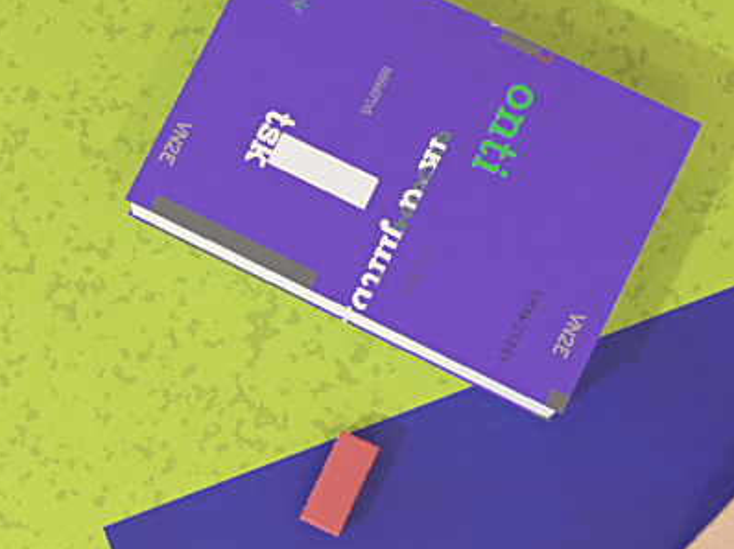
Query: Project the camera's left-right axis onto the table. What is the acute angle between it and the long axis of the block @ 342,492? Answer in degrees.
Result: 65°
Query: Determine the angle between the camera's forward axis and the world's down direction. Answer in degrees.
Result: 13°
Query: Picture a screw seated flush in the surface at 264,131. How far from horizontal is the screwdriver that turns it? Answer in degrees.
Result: 90°
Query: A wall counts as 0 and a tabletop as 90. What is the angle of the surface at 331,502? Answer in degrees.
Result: 90°
